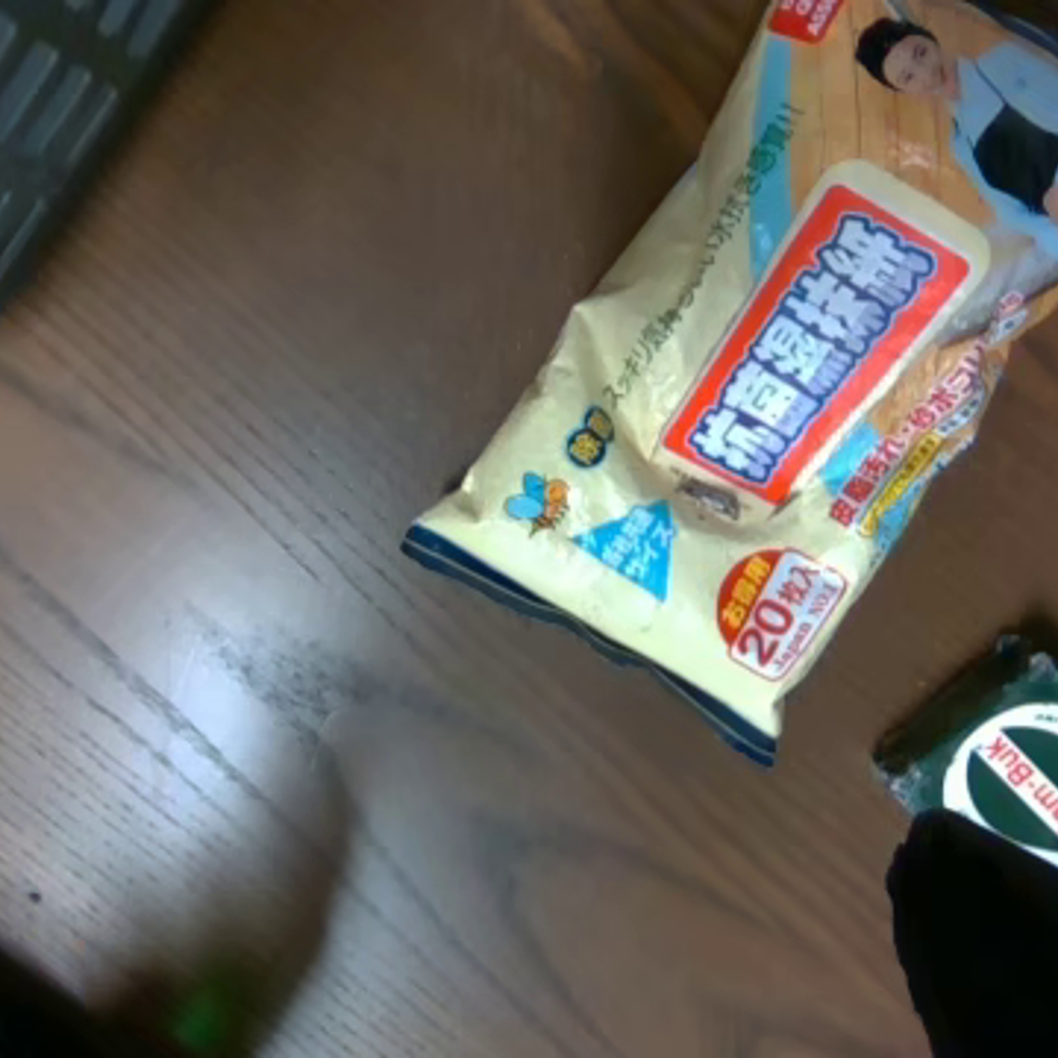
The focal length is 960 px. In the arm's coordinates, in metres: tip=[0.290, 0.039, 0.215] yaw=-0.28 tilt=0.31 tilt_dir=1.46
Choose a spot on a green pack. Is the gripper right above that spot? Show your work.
Green pack: at (1012, 753)
Spot straight below the gripper: (452, 547)
Offset right in the picture ≈ 0.175 m
Offset up in the picture ≈ -0.061 m
Picture right, in the arm's axes = (cos(yaw), sin(yaw)) = (cos(-0.28), sin(-0.28)) = (0.961, -0.276)
Picture up, in the arm's axes = (-sin(yaw), cos(yaw)) = (0.276, 0.961)
Move = offset right × picture right + offset up × picture up = 0.175 × (0.961, -0.276) + (-0.061) × (0.276, 0.961) = (0.151, -0.107) m
Target = tip + move = (0.290, 0.039) + (0.151, -0.107) = (0.441, -0.068) m
Distance to move = √(0.151² + (-0.107)²) = 0.185 m
Lined up (within 0.02 m)? 0.185 ≥ 0.02, so no
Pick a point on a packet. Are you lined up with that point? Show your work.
Packet: at (915, 189)
Spot straight below the gripper: (452, 547)
Offset right in the picture ≈ 0.117 m
Offset up in the picture ≈ 0.099 m
Picture right, in the arm's axes = (cos(yaw), sin(yaw)) = (cos(-0.28), sin(-0.28)) = (0.961, -0.276)
Picture up, in the arm's axes = (-sin(yaw), cos(yaw)) = (0.276, 0.961)
Move = offset right × picture right + offset up × picture up = 0.117 × (0.961, -0.276) + 0.099 × (0.276, 0.961) = (0.140, 0.063) m
Target = tip + move = (0.290, 0.039) + (0.140, 0.063) = (0.430, 0.102) m
Distance to move = √(0.140² + 0.063²) = 0.154 m
Lined up (within 0.02 m)? 0.154 ≥ 0.02, so no
